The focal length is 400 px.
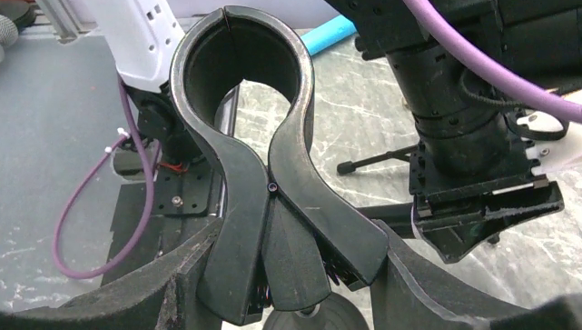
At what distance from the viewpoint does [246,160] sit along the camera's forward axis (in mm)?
114

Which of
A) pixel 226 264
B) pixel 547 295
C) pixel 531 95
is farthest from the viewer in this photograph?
pixel 547 295

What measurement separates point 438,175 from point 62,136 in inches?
20.28

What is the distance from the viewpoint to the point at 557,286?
1.278 feet

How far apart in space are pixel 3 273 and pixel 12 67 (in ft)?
1.222

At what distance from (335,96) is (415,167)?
0.918ft

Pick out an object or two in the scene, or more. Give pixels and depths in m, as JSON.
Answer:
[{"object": "black plastic C-shaped clip", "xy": [281, 208], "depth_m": 0.110}]

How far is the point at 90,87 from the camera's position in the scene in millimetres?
624

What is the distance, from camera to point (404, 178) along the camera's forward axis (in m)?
0.483

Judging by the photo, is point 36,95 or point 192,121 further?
point 36,95

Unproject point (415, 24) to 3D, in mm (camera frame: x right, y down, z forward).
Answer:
(64, -72, 199)

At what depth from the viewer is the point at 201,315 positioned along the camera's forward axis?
0.106m

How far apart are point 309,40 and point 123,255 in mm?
398

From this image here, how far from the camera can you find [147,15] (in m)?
0.350

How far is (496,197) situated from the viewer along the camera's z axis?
272 mm

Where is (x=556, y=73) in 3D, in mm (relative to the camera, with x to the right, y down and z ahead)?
(133, -46, 190)

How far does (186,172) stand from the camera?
50.2 centimetres

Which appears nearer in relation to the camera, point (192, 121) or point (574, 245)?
point (192, 121)
